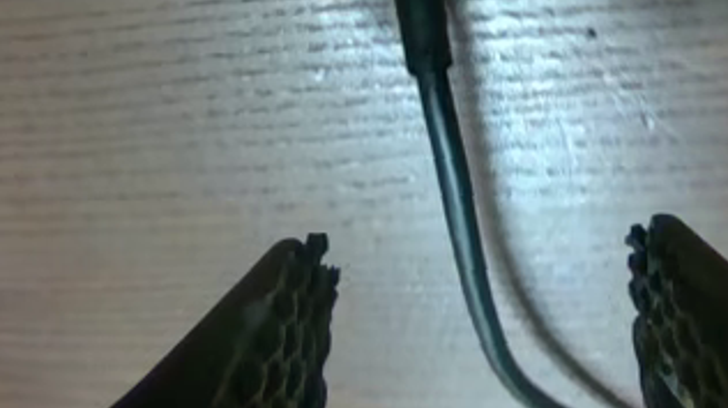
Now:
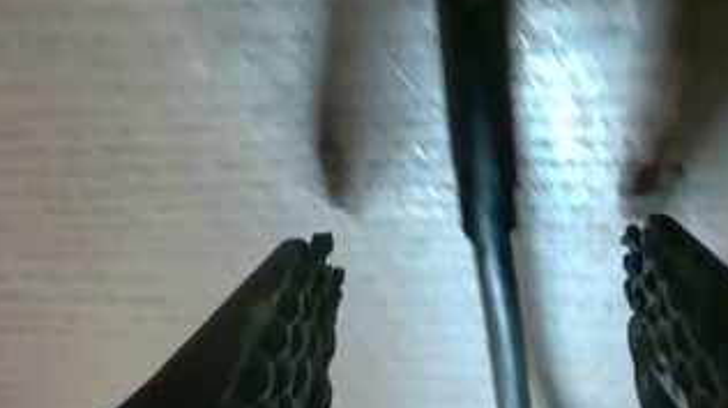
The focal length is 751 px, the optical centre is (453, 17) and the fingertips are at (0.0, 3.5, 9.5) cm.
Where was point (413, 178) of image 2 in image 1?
[376, 57]
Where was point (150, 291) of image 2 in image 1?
[157, 186]
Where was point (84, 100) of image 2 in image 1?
[97, 1]
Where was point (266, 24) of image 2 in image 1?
out of view
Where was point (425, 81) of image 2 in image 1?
out of view
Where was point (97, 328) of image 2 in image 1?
[111, 226]
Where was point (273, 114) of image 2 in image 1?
[257, 4]
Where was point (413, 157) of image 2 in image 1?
[375, 37]
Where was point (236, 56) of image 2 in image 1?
out of view
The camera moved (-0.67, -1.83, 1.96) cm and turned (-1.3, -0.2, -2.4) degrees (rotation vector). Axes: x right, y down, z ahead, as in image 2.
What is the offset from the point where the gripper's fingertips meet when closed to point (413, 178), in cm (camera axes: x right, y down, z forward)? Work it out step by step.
In image 1: (376, 57)
Lens distortion: small
Corrected for the turn = (376, 57) rotated by (1.3, 0.2, 2.4) degrees = (377, 37)
Disparity in y = 37 - 178 = -141 px
Pixels from centre = 37 - 17 = 20 px
Depth = (focal length × move down - pixels from centre × move ahead) / disparity = (751 × (-1.83) - 20 × 1.96) / (-141) = (-1374.33 - 39.2) / (-141) = -1413.53 / (-141) = 10.0 cm
Right of the camera = (x - centre x) × depth / focal length = (413 - 453) × 10.0 / 751 = -0.5 cm
Down from the camera = (y - centre y) × depth / focal length = (178 - 17) × 10.0 / 751 = 2.1 cm
Offset = (right, down, depth) - fingertips = (-0.5, 2.1, 10.0) - (0.0, 3.5, 9.5) = (-0.5, -1.4, 0.5) cm
Between the fingers? maybe
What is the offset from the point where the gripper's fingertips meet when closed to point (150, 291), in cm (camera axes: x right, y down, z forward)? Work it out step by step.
In image 1: (157, 186)
Lens distortion: small
Corrected for the turn = (157, 186) rotated by (1.3, 0.2, 2.4) degrees = (155, 156)
Disparity in y = 156 - 291 = -135 px
Pixels from centre = 156 - 17 = 139 px
Depth = (focal length × move down - pixels from centre × move ahead) / disparity = (751 × (-1.83) - 139 × 1.96) / (-135) = (-1374.33 - 272.44) / (-135) = -1646.77 / (-135) = 12.2 cm
Right of the camera = (x - centre x) × depth / focal length = (150 - 453) × 12.2 / 751 = -4.9 cm
Down from the camera = (y - centre y) × depth / focal length = (291 - 17) × 12.2 / 751 = 4.5 cm
Offset = (right, down, depth) - fingertips = (-4.9, 4.5, 12.2) - (0.0, 3.5, 9.5) = (-4.9, 1.0, 2.7) cm
Between the fingers? no
